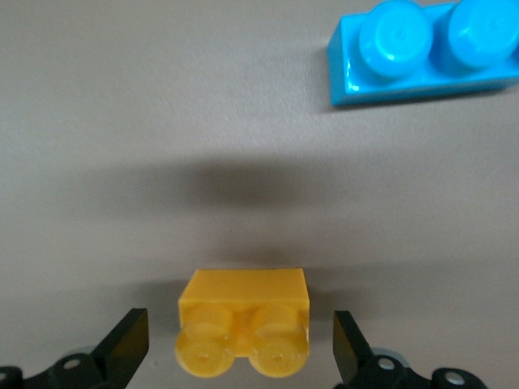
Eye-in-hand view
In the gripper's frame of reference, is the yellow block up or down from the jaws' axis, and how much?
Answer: up 0.7cm
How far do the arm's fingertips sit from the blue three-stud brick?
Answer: 14.0cm
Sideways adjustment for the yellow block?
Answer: right 0.5cm
